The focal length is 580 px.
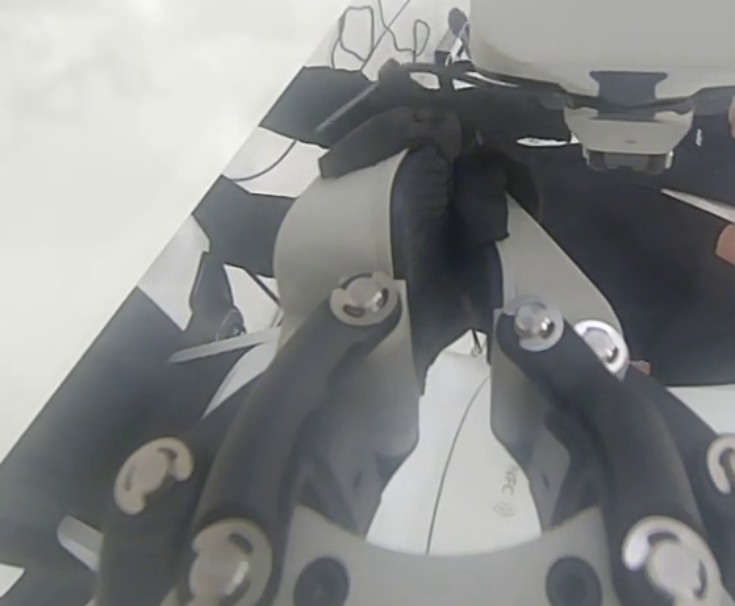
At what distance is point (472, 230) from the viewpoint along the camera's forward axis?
114mm

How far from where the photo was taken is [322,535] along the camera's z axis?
74mm

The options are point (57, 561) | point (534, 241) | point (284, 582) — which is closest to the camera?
point (284, 582)

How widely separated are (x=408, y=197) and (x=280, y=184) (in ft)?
5.036

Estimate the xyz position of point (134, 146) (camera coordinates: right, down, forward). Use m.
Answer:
(-0.146, -0.106, 0.394)

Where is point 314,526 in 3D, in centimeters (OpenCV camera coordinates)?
(-0.5, 2.3, 7.5)

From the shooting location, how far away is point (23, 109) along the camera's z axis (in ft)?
1.072

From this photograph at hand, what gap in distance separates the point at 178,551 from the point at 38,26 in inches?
13.17

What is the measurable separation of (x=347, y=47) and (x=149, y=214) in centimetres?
152.8

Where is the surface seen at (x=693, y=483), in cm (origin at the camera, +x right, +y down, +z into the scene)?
(4.1, 2.1, 7.3)

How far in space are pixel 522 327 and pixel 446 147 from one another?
48mm

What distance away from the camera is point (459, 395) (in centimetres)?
41.8

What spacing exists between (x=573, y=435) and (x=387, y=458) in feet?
0.102

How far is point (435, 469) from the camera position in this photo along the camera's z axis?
385 millimetres

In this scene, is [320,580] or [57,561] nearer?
[320,580]

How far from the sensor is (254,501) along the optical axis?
7.5 centimetres

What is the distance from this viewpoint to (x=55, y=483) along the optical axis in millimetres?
721

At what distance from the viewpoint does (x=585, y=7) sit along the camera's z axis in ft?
0.295

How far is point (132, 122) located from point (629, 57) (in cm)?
36.5

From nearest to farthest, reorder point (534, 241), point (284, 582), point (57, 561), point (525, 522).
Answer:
point (284, 582)
point (534, 241)
point (525, 522)
point (57, 561)

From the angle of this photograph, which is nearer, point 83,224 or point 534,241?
point 534,241

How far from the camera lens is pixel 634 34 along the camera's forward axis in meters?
0.085
